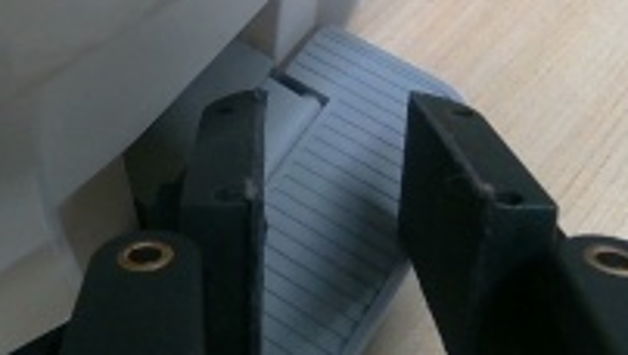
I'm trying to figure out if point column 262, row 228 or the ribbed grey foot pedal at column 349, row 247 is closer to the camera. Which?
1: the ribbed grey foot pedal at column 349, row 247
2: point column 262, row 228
2: point column 262, row 228
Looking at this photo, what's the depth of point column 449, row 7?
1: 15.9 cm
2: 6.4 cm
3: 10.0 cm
1: 15.9 cm
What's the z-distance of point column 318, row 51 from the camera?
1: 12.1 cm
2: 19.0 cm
1: 12.1 cm
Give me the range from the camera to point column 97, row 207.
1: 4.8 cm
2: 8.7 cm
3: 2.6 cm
2: 8.7 cm
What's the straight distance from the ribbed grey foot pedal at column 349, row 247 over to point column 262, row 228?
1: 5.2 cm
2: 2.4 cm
2: 2.4 cm
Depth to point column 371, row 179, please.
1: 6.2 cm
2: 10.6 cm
2: 10.6 cm
